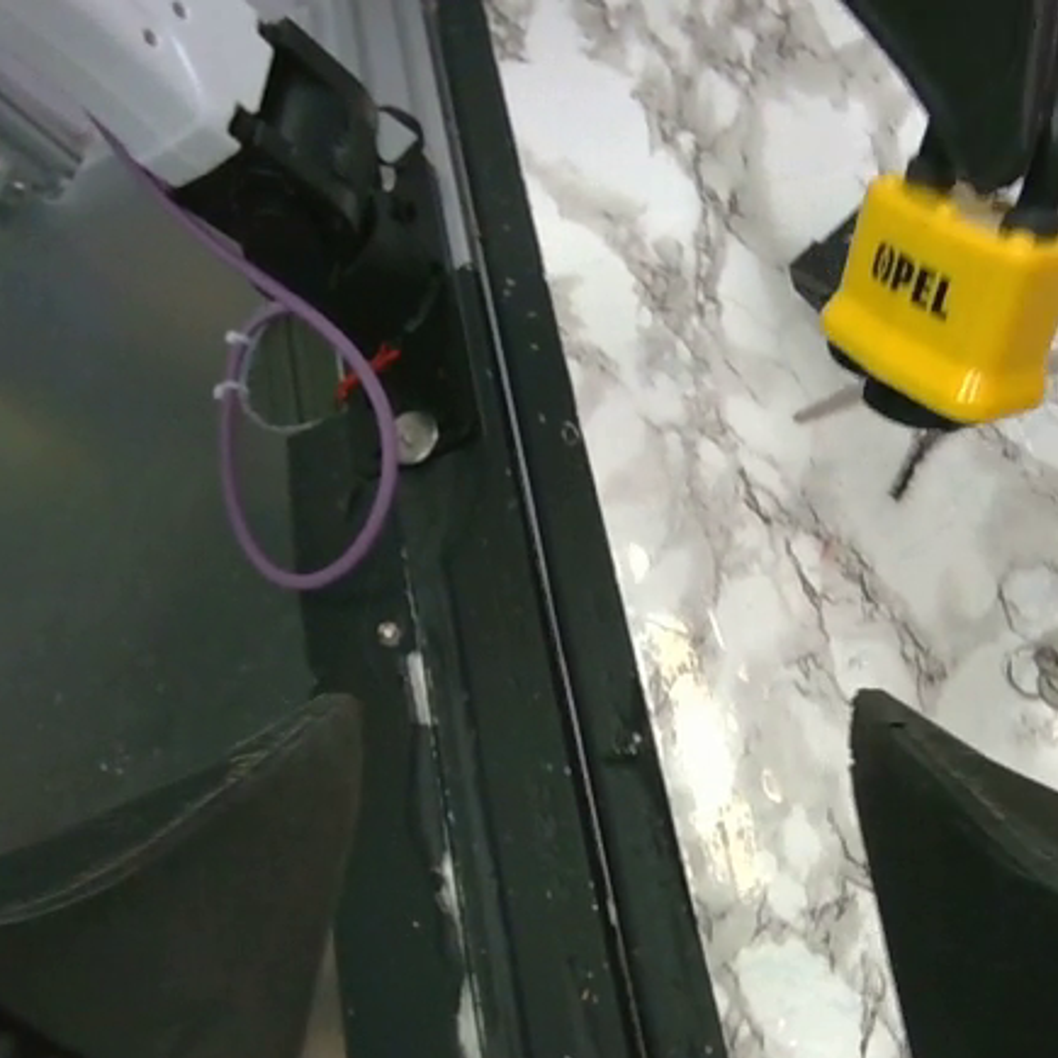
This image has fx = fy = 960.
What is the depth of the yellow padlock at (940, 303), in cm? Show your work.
True span ≈ 4.2 cm
Edge pixels: (845, 273), (1051, 339)
Span in pixels = sqrt((1051 - 845)^2 + (339 - 273)^2) = 216 px
Distance from the camera = focal length * true span / span in pixels = 960 * 4.2 / 216 = 18.7 cm
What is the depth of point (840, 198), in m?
0.445
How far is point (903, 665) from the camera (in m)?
0.368
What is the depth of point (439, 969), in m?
0.393
